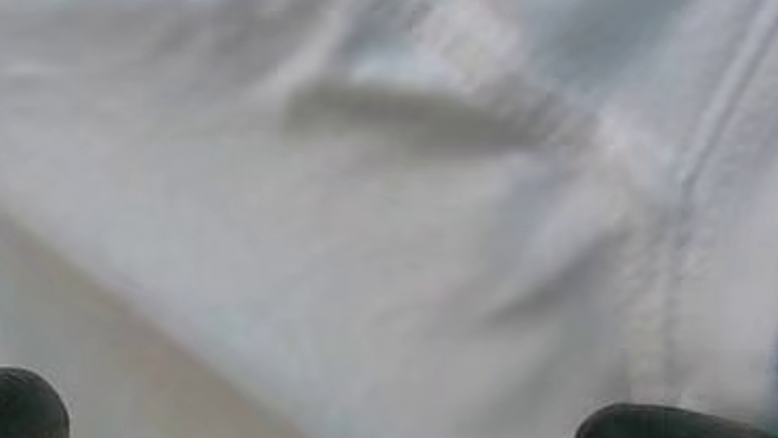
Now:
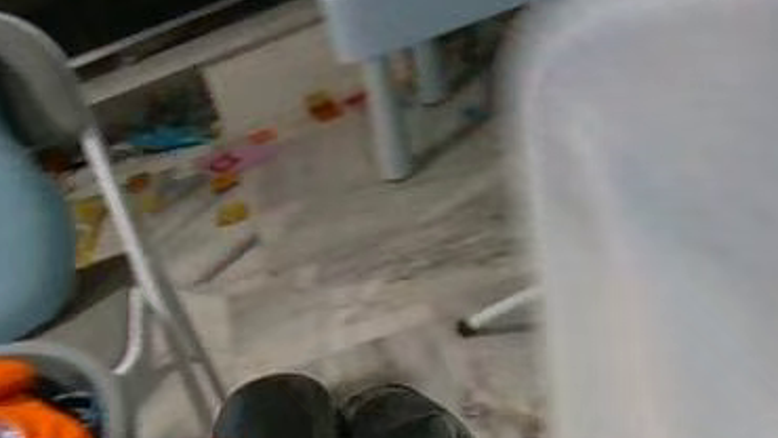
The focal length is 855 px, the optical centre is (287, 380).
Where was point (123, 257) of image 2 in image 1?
out of view
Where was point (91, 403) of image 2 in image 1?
out of view
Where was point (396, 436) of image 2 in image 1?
on the gripper
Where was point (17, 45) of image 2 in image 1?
out of view
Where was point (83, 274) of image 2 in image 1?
out of view
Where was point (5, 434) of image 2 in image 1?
out of view
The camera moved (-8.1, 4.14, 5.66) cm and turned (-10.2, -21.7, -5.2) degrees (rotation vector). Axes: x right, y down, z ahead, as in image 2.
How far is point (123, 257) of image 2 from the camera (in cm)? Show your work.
Match in image 1: out of view, so can't triangulate
Depth ≈ 110.9 cm
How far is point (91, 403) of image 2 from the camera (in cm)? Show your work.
Match in image 1: out of view, so can't triangulate
Depth ≈ 55.0 cm
